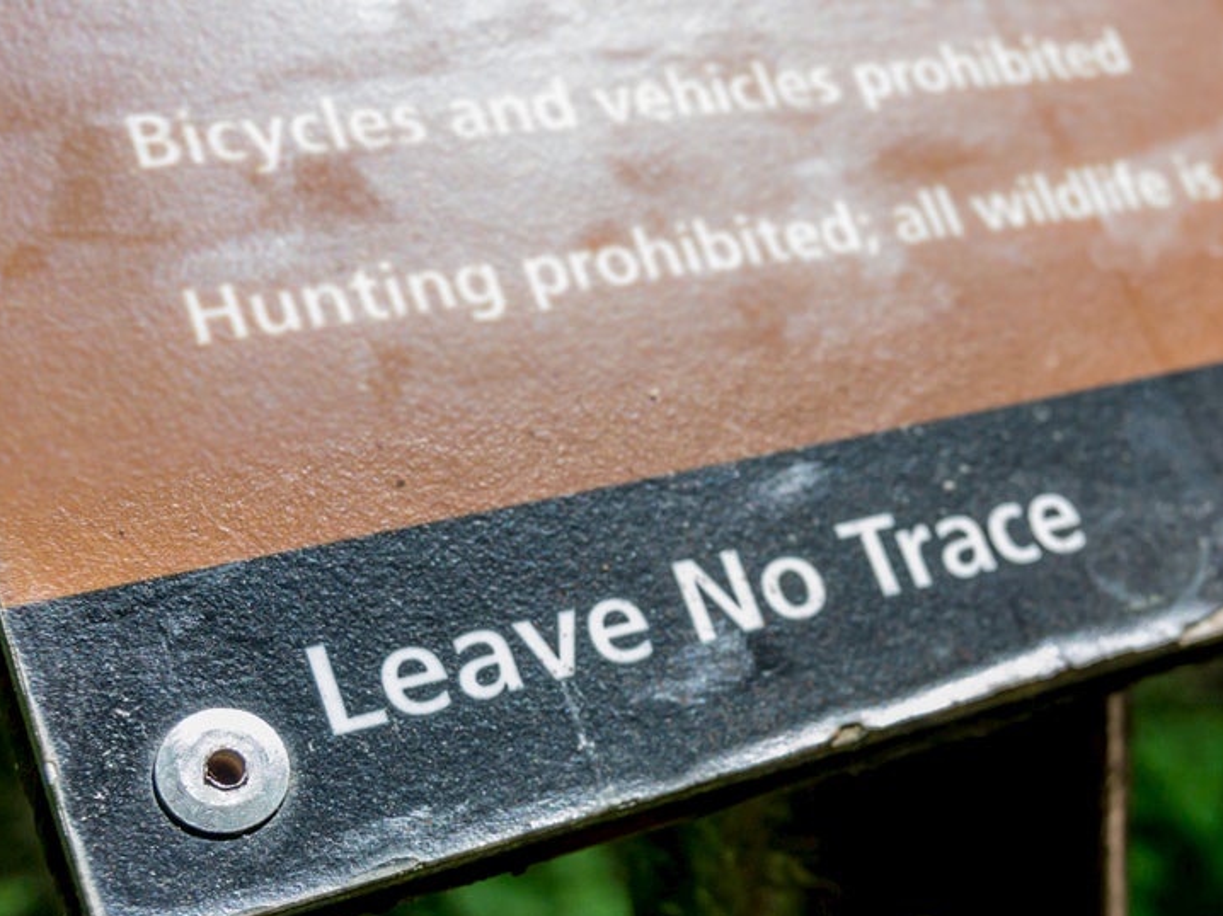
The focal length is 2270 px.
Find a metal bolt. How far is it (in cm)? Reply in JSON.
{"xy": [222, 772], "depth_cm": 24.5}
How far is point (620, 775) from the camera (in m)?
0.26
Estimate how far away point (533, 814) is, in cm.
25.7
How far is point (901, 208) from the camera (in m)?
0.31
